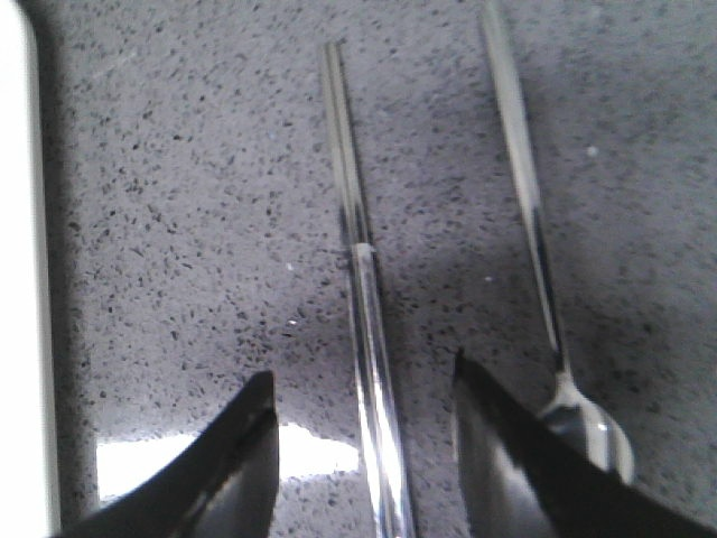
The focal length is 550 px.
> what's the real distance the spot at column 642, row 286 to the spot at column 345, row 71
around 0.129 m
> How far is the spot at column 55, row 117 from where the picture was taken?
around 0.206 m
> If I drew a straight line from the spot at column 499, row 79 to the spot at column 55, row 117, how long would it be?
around 0.163 m
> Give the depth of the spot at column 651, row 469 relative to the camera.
around 0.184 m
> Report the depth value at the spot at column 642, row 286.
around 0.190 m
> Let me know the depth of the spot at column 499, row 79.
around 0.198 m
